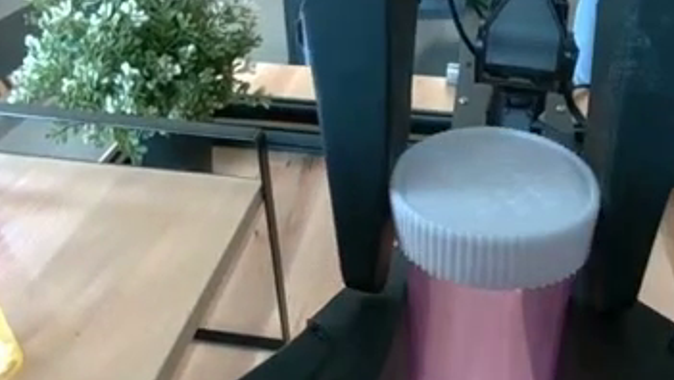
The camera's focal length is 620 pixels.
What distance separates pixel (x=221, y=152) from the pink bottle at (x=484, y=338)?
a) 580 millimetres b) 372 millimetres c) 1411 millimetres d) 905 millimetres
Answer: a
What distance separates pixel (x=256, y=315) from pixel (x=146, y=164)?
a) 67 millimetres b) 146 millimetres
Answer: b
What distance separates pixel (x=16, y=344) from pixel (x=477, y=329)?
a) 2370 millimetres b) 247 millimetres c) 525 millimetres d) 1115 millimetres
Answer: b
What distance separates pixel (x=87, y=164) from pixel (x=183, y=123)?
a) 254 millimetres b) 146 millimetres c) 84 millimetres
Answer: c
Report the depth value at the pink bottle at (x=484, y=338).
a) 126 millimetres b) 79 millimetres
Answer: b
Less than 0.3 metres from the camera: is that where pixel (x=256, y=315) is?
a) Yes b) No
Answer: b
